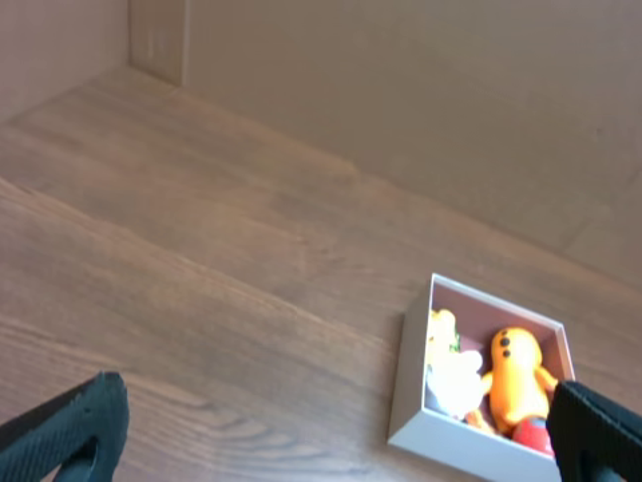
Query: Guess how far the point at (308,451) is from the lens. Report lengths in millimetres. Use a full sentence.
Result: Along the camera's viewing axis, the point at (308,451) is 452 millimetres out.
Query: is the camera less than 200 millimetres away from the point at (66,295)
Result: No
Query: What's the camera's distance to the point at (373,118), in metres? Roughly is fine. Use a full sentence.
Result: Seen from the camera, the point at (373,118) lies at a depth of 0.78 metres.
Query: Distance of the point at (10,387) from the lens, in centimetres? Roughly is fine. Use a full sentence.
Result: Measured from the camera, the point at (10,387) is 42 centimetres away.
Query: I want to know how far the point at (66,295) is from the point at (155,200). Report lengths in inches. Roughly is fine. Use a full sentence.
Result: Taking depth into account, the point at (66,295) and the point at (155,200) are 7 inches apart.
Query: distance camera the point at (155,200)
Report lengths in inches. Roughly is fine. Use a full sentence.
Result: The distance between the lens and the point at (155,200) is 25 inches.
